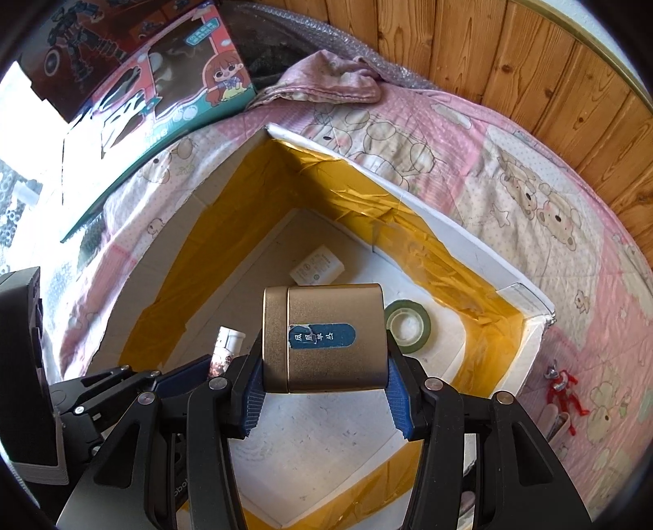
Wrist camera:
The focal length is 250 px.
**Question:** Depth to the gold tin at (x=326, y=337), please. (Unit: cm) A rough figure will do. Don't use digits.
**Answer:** Ten centimetres.

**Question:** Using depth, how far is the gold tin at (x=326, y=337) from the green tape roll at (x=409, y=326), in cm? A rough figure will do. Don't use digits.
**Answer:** Fifteen centimetres.

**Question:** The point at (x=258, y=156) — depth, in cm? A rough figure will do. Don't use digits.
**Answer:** Seventeen centimetres.

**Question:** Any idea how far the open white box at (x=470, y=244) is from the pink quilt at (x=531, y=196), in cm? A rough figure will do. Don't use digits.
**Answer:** Twenty-five centimetres.

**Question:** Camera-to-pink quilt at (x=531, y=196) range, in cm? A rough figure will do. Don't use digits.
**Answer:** Twenty-four centimetres.

